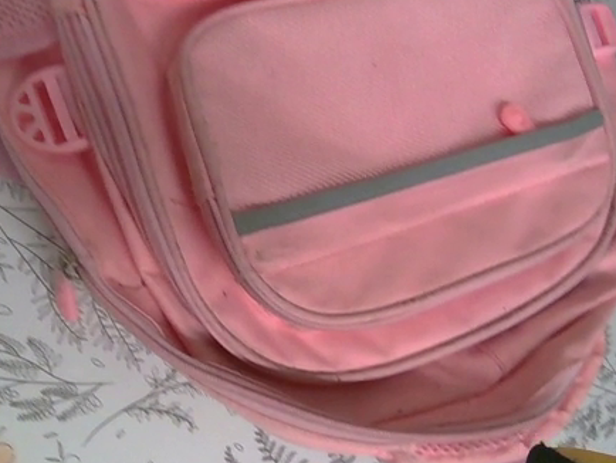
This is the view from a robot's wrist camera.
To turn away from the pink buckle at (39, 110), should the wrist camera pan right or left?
right
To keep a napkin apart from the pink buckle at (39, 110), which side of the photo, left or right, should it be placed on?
right
